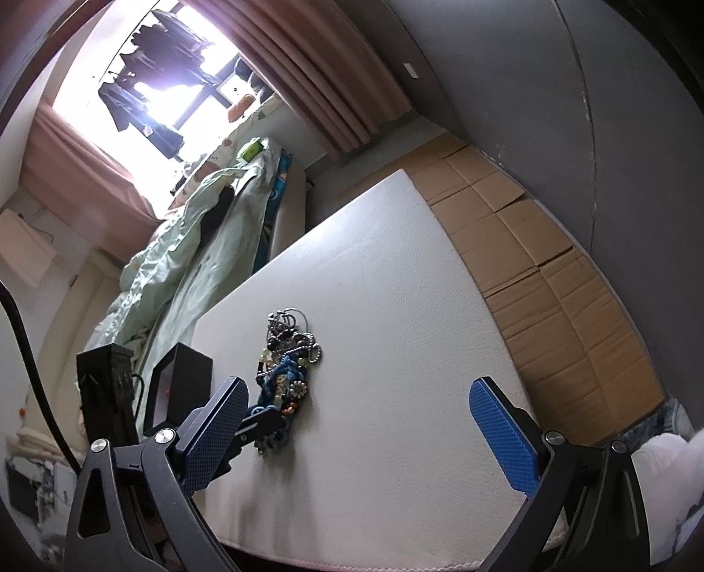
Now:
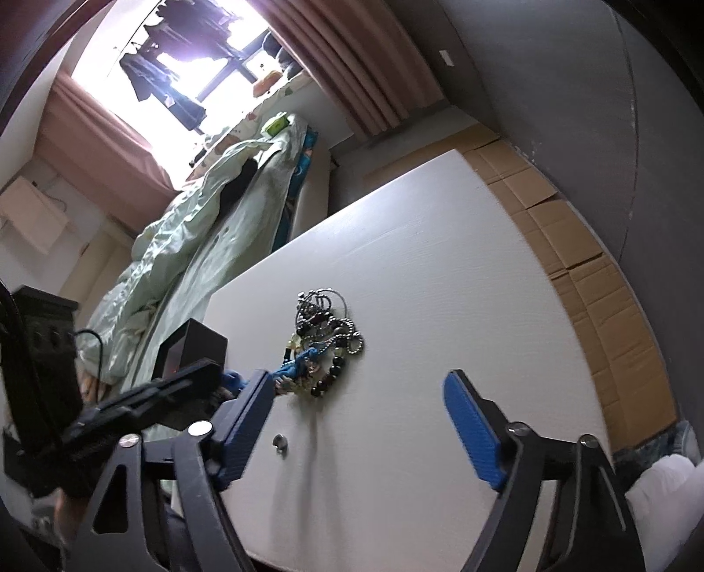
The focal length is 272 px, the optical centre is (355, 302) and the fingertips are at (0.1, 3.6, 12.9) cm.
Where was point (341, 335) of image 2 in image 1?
[303, 347]
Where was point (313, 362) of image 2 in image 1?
[282, 372]
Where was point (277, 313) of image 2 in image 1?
[253, 332]
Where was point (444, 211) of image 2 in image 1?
[389, 229]
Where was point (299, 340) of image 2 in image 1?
[270, 354]
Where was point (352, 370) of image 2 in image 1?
[313, 377]
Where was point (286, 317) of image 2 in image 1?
[260, 336]
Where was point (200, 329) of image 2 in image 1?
[187, 352]
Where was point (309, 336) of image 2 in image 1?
[278, 350]
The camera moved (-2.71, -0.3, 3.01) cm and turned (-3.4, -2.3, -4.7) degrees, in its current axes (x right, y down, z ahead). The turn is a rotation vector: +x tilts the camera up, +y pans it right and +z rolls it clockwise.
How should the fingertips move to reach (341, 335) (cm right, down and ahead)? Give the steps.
Same point in image 1: (303, 347)
Lens distortion: small
Without the rotation = (303, 347) rotated by (3.4, 2.3, 4.7) degrees = (312, 326)
Parallax in x = 312 − 341 = -29 px
Pixels from centre = 312 − 355 = -43 px
Depth = (focal length × move right − pixels from centre × move ahead) / parallax = (272 × (-2.71) − (-43) × 3.01) / (-29) = (-737.12 − (-129.43)) / (-29) = -607.69 / (-29) = 21.0 cm
Right of the camera = (x − centre x) × depth / focal length = (341 − 355) × 21.0 / 272 = -1.1 cm
Down from the camera = (y − centre y) × depth / focal length = (335 − 302) × 21.0 / 272 = 2.5 cm
Offset = (right, down, depth) − fingertips = (-1.1, 2.5, 21.0) − (0.1, 3.6, 12.9) = (-1.2, -1.1, 8.1) cm
Between the fingers? no
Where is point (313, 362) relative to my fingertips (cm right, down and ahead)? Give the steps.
Same point in image 1: (282, 372)
Lens distortion: too large to triangulate
Depth ≈ 19.5 cm
Right of the camera = (x − centre x) × depth / focal length = (313 − 355) × 19.5 / 272 = -3.0 cm
Down from the camera = (y − centre y) × depth / focal length = (362 − 302) × 19.5 / 272 = 4.3 cm
Offset = (right, down, depth) − fingertips = (-3.0, 4.3, 19.5) − (0.1, 3.6, 12.9) = (-3.1, 0.7, 6.6) cm
Between the fingers? no
